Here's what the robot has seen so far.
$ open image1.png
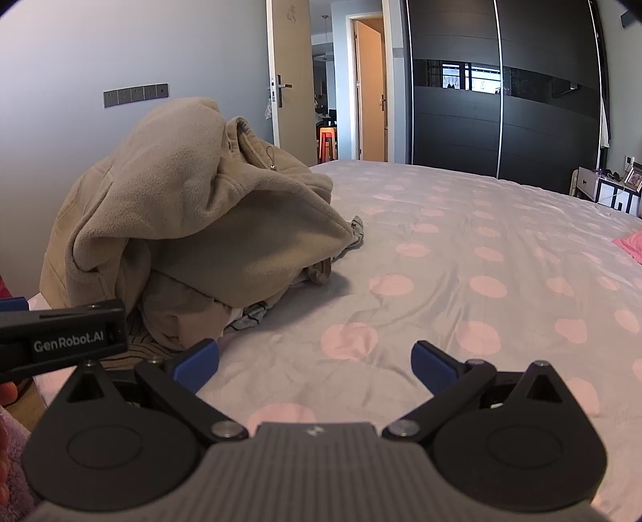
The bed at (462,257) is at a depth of 0.6 m.
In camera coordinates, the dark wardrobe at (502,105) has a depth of 1.8 m.
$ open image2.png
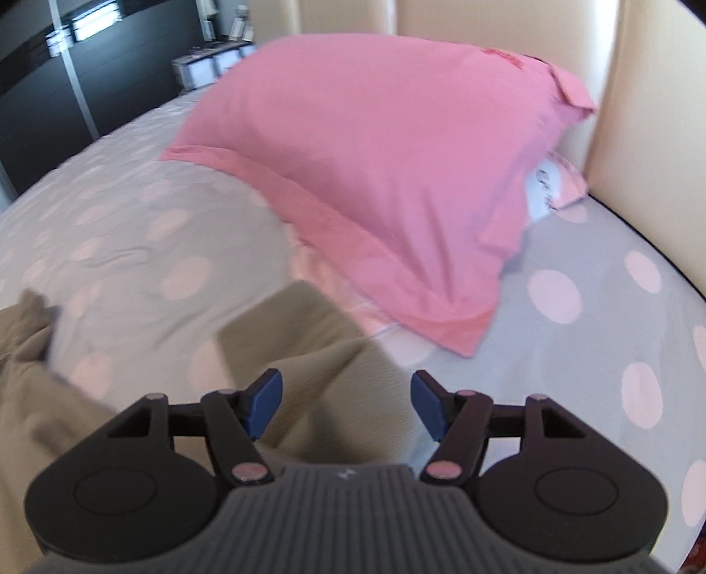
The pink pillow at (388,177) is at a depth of 0.3 m.
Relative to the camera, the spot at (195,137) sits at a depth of 0.6 m.
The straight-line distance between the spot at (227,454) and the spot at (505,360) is 0.3 m.
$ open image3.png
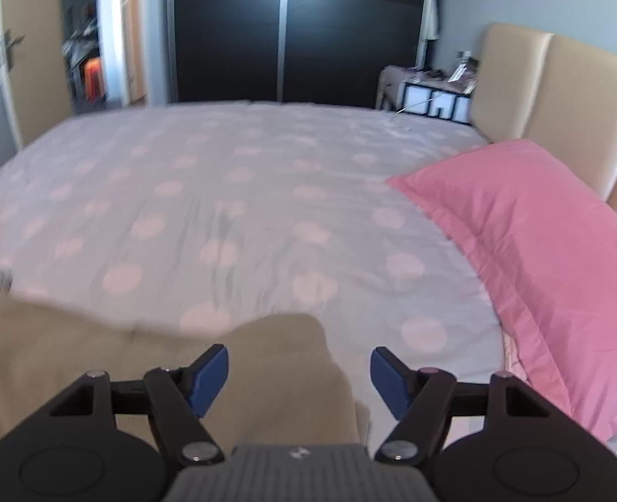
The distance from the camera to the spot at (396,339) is 0.5 m.
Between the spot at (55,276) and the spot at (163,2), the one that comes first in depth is the spot at (55,276).
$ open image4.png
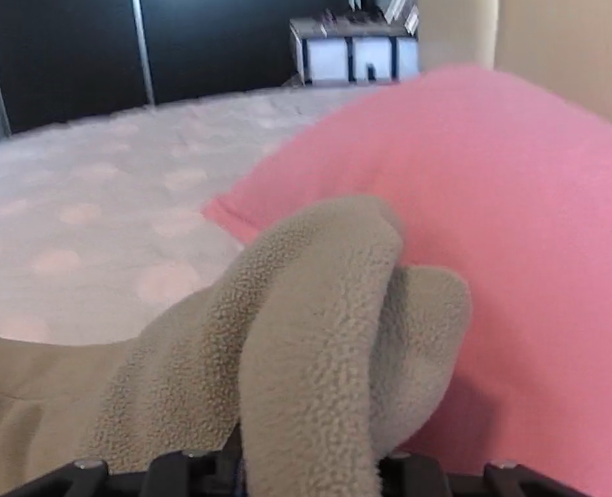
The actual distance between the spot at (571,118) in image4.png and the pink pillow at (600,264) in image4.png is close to 0.2 m.
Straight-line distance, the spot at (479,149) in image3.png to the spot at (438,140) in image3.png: 0.5 m.
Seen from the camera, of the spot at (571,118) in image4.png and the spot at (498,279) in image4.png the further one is the spot at (571,118) in image4.png.
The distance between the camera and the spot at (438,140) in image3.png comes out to 1.1 m.
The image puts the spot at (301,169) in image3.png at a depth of 0.9 m.
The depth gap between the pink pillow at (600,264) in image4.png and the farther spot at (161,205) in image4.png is 0.5 m.
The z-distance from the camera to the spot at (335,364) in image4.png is 0.1 m.
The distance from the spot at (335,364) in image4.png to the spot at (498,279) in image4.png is 0.2 m.
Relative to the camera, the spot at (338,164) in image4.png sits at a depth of 0.4 m.
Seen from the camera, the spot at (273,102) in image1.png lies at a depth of 1.9 m.
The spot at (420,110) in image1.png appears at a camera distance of 2.2 m.
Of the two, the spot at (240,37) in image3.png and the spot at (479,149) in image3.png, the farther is the spot at (240,37) in image3.png.
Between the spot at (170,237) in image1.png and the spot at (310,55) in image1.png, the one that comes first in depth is the spot at (170,237) in image1.png.
